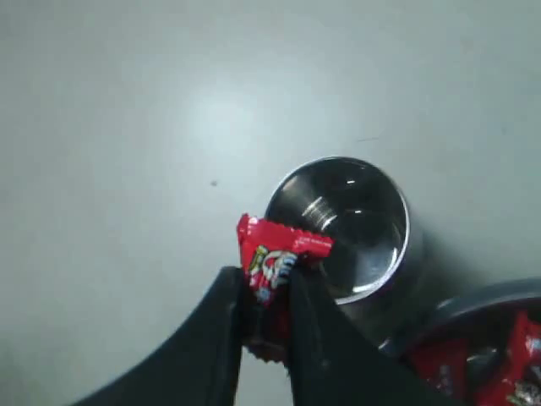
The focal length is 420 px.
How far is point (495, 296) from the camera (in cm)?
18.6
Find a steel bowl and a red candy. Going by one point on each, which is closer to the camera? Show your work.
Steel bowl: at (342, 199), depth ≈ 23.4 cm
Red candy: at (438, 363), depth ≈ 20.0 cm
Compare the depths: 20.0 < 23.4
Closer to the camera: red candy
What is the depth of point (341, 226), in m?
0.25
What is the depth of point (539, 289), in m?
0.18
